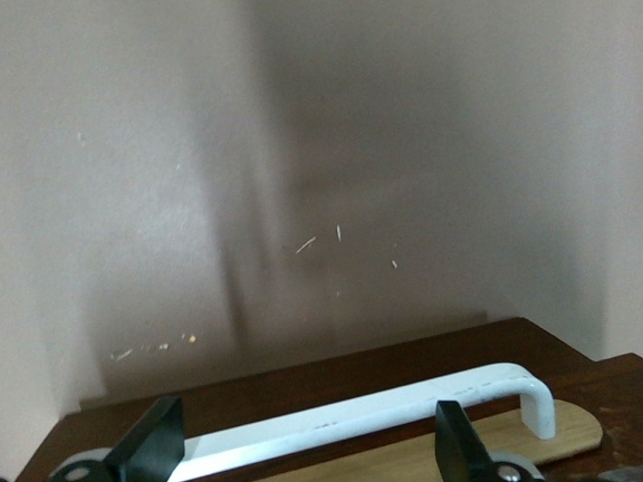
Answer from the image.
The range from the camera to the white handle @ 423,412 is 6.8 in.
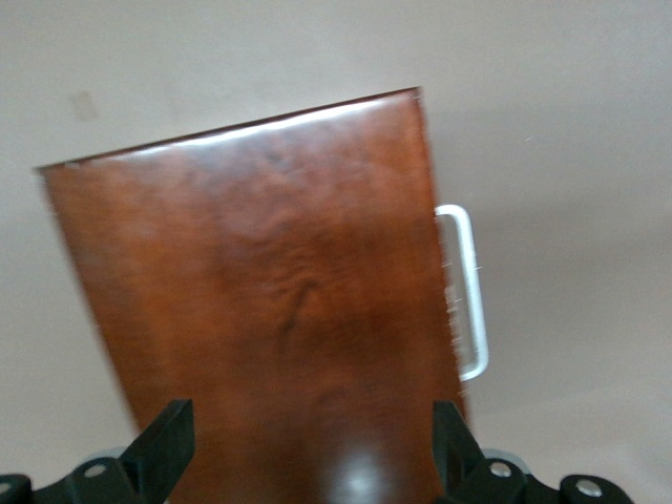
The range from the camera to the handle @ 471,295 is 20.5 in.
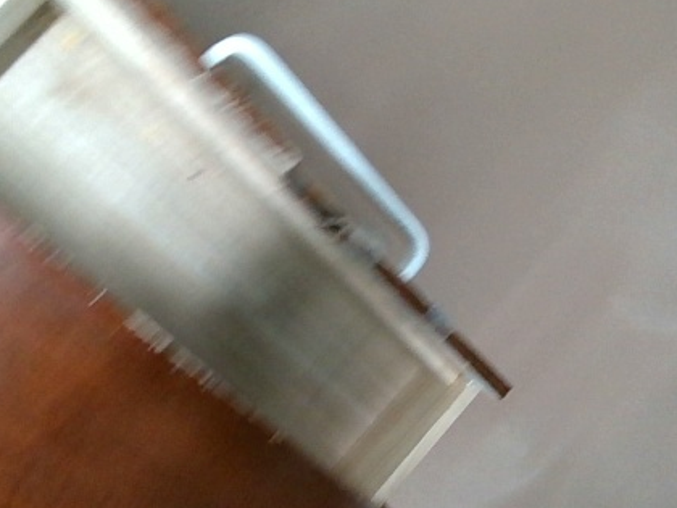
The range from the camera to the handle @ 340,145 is 14.4 in.
